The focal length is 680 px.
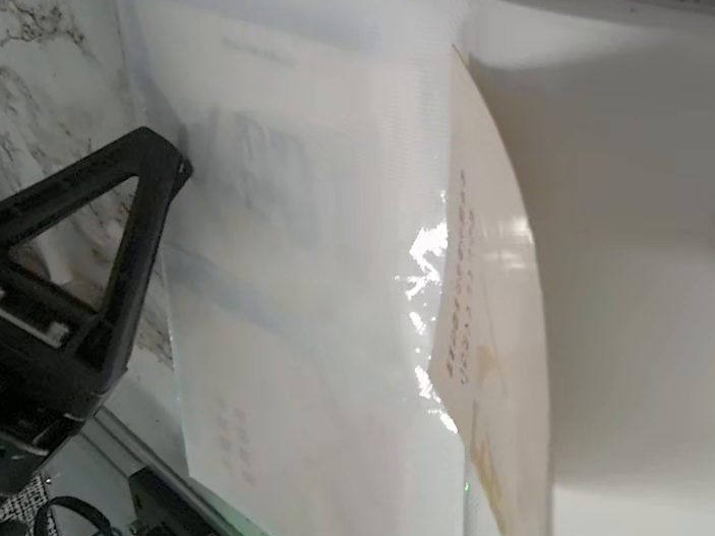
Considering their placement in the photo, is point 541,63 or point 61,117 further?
point 61,117

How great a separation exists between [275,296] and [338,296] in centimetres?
3.9

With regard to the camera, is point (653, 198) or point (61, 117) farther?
point (61, 117)

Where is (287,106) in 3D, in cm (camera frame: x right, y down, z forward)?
(-1.9, -4.7, 22.2)

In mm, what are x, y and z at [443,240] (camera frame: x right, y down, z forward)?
(24, -7, 183)

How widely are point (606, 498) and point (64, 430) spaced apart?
16.8 cm

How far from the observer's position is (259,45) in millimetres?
224

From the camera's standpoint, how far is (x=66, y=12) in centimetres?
35.8

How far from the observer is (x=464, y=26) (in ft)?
0.503

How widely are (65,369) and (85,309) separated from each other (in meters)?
0.023

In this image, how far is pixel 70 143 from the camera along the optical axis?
0.403 meters

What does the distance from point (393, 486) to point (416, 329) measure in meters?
0.065

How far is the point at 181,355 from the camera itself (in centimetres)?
34.5

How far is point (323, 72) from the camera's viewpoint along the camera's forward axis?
0.203 metres

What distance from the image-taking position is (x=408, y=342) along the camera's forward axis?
21.0 cm

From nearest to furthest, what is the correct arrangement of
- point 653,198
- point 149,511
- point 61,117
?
point 653,198
point 61,117
point 149,511

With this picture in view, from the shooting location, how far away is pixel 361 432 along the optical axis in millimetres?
247

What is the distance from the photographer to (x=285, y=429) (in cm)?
29.1

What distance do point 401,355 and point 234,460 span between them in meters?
0.149

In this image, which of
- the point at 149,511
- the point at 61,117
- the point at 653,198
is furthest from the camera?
the point at 149,511

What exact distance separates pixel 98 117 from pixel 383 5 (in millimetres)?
227

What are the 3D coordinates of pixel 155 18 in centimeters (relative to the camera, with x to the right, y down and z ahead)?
(-6.8, -8.4, 27.1)
